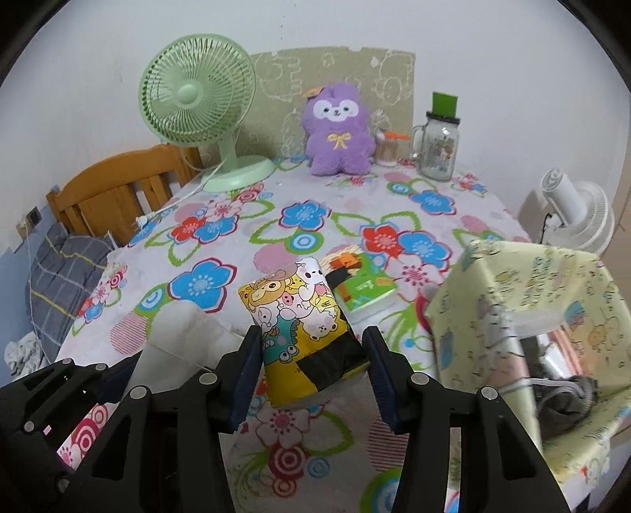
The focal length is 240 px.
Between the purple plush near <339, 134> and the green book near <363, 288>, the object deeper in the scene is the purple plush.
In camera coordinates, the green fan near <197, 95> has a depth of 10.9 in.
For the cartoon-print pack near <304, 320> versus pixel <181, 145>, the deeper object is pixel <181, 145>.
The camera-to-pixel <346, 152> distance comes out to 16.6 in.
